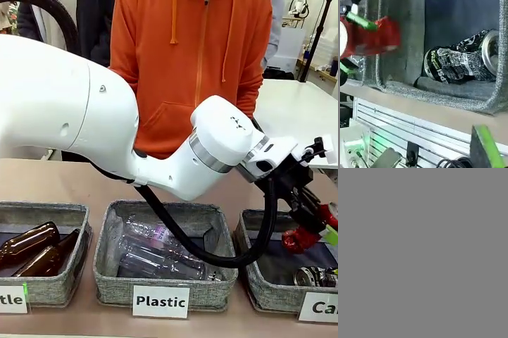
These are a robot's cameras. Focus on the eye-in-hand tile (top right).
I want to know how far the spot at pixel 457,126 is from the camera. About 446mm
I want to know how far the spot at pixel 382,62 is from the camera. About 496mm
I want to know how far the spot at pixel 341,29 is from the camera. About 303mm
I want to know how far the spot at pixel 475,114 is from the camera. About 410mm
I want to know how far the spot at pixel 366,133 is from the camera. About 1082mm
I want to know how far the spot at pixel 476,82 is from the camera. About 391mm
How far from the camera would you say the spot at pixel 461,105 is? About 310mm
